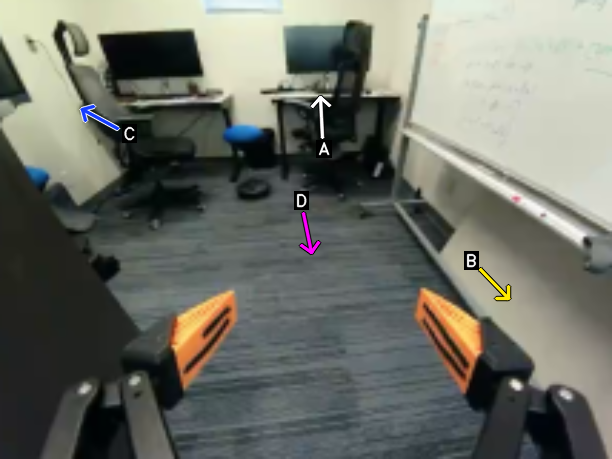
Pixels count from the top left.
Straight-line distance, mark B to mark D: 1.08 meters.
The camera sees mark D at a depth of 1.65 meters.
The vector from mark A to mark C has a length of 2.08 meters.
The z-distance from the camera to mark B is 0.99 meters.
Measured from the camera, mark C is 2.22 meters away.
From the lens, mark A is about 2.33 meters away.
